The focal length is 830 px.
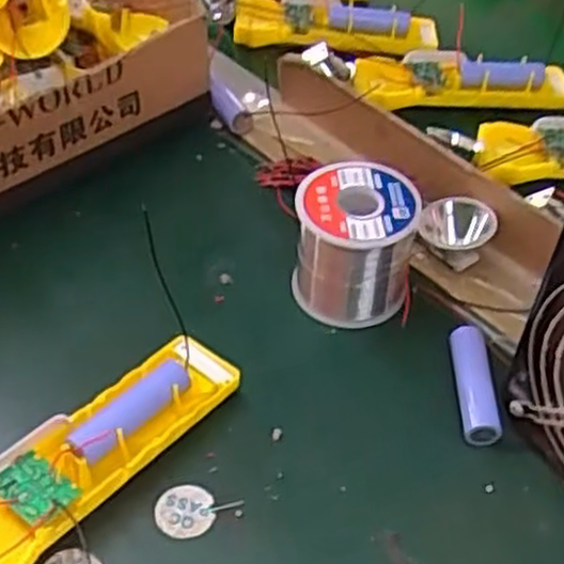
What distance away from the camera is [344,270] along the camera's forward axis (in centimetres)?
43.7

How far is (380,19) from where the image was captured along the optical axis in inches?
26.33

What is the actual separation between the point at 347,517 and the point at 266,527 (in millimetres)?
38

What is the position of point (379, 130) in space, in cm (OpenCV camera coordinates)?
(6.2, -9.5, 52.3)

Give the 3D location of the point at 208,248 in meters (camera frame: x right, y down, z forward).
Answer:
(-0.044, -0.020, 0.507)

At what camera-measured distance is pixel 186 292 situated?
0.48 m

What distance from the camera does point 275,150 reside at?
560mm

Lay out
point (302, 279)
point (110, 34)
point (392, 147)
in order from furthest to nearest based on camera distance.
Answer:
point (110, 34) > point (392, 147) > point (302, 279)

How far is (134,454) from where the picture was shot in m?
0.39

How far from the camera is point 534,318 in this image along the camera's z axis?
0.36 meters

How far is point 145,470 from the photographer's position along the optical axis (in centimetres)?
38.9

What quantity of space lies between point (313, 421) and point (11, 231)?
0.738 feet

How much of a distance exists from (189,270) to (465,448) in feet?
0.63

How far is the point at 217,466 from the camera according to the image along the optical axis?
397 mm

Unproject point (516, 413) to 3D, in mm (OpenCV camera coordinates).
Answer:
(115, 65, 399)

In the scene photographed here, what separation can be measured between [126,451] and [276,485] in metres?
0.07

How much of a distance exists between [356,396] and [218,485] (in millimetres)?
88

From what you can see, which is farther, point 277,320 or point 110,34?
point 110,34

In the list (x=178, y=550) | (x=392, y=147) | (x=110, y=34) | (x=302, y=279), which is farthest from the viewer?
(x=110, y=34)

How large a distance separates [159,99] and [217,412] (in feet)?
0.79

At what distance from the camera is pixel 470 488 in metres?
0.39

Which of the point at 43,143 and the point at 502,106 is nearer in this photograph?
the point at 43,143

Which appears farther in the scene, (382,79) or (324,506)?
(382,79)
